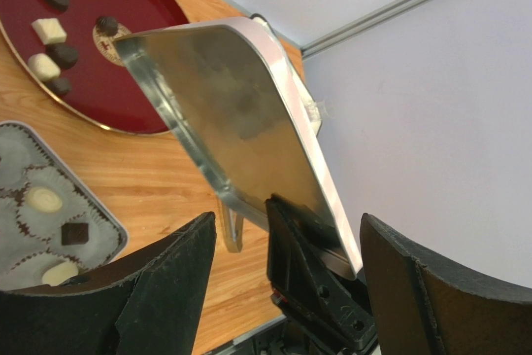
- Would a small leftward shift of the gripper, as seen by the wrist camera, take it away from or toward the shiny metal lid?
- toward
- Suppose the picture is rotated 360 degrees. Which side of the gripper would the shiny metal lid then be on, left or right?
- left
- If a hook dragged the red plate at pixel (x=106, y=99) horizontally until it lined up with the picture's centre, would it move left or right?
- right
